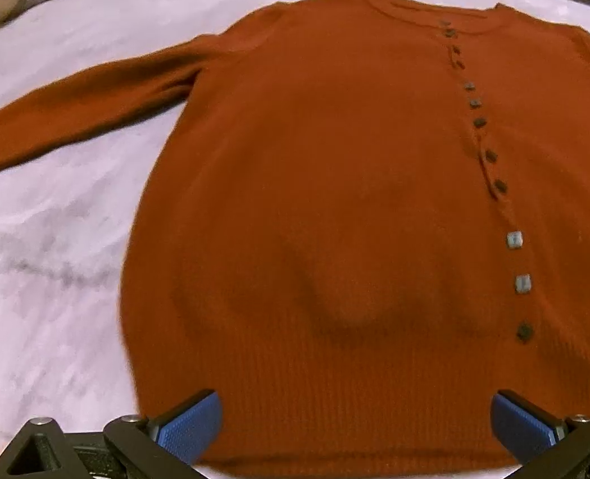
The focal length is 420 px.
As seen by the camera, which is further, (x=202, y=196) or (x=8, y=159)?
(x=8, y=159)

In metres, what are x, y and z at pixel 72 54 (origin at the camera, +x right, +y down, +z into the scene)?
(-0.302, -0.252, 0.465)

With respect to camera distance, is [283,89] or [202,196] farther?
[283,89]

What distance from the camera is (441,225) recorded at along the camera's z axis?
0.798 ft

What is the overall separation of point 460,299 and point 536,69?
0.30m

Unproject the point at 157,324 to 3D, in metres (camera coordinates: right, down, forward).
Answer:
(-0.077, 0.045, 0.221)

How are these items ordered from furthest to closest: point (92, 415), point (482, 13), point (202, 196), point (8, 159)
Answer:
1. point (482, 13)
2. point (8, 159)
3. point (202, 196)
4. point (92, 415)

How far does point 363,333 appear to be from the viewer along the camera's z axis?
0.21 m

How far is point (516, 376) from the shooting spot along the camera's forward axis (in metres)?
0.20

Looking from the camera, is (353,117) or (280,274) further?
(353,117)

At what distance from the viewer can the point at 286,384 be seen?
202 millimetres

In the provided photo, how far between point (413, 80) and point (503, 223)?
163mm

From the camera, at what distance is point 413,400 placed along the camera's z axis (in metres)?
0.20

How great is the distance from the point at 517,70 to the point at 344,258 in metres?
0.29

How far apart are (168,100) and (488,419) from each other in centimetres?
34.7

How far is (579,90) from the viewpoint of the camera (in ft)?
1.10

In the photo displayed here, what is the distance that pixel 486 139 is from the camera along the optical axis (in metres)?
0.29

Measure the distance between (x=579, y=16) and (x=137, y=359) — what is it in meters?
0.70

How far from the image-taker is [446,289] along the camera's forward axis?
0.723ft

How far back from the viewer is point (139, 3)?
542 mm

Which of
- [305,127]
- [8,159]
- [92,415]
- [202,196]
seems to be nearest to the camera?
[92,415]

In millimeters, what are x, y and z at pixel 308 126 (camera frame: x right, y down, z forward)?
(8, -83, 300)

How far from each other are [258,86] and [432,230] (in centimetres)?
18.8
